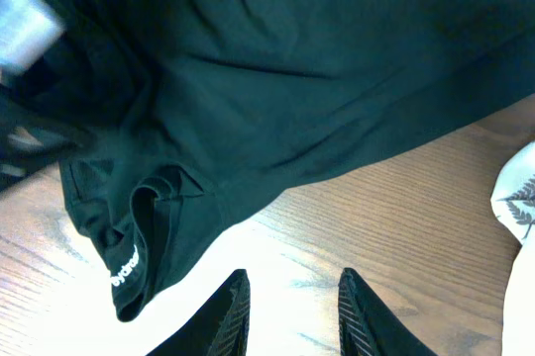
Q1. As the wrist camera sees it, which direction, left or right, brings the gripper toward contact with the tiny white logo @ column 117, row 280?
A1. left

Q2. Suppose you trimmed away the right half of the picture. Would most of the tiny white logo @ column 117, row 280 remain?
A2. yes

